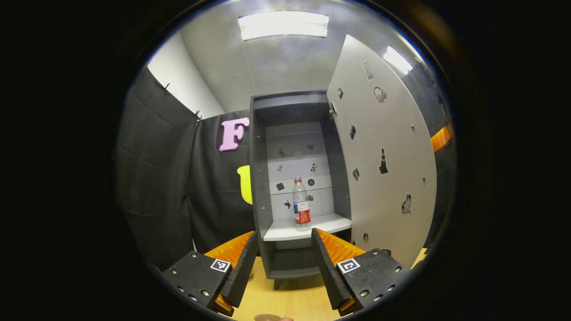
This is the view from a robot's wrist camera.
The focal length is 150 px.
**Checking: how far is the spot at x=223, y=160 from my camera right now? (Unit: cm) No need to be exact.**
About 103 centimetres.

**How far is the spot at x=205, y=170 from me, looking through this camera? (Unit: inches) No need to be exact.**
About 40 inches.

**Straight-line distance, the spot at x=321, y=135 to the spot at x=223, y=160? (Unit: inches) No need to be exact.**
About 29 inches.

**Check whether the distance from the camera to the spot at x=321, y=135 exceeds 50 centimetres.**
Yes.

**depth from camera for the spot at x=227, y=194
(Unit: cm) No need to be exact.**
About 93 centimetres.

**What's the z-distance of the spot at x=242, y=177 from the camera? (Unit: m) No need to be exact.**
About 0.96 metres.

